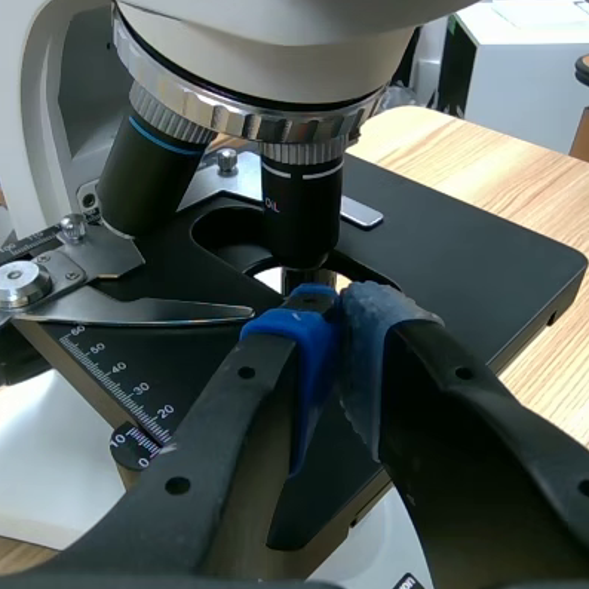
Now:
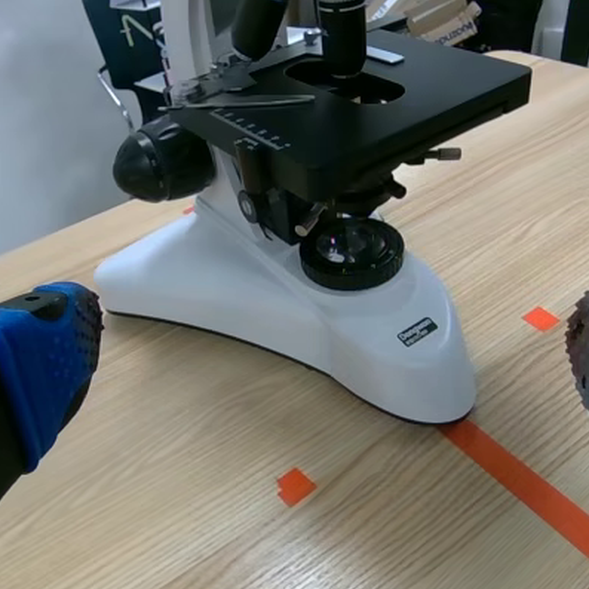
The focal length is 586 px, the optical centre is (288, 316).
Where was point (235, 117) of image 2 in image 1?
[108, 360]
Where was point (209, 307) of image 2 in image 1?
[77, 536]
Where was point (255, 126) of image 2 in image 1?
[149, 392]
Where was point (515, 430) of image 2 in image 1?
out of view
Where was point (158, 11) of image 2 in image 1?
hidden
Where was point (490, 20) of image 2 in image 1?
hidden
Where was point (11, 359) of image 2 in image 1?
on the gripper
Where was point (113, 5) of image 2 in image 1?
out of view
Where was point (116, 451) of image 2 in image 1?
out of view
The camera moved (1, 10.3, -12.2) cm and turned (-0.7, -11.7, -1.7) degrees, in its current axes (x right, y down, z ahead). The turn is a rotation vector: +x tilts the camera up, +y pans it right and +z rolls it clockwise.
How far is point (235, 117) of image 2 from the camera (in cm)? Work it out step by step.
Same point in image 1: (108, 360)
Lens distortion: small
Corrected for the turn = (108, 360) rotated by (0.7, 11.7, 1.7) degrees = (232, 348)
Disparity in y = 348 − 117 = 231 px
Pixels from centre = 348 − 316 = 32 px
Depth = (focal length × move down − pixels from centre × move ahead) / disparity = (586 × 10.3 − 32 × (-12.2)) / 231 = (6035.8 − (-390.4)) / 231 = 6426.2 / 231 = 27.8 cm
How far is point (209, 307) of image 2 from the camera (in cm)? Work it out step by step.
Same point in image 1: (77, 536)
Lens distortion: small
Corrected for the turn = (77, 536) rotated by (0.7, 11.7, 1.7) degrees = (199, 513)
Disparity in y = 513 − 307 = 206 px
Pixels from centre = 513 − 316 = 197 px
Depth = (focal length × move down − pixels from centre × move ahead) / disparity = (586 × 10.3 − 197 × (-12.2)) / 206 = (6035.8 − (-2403.4)) / 206 = 8439.2 / 206 = 41.0 cm
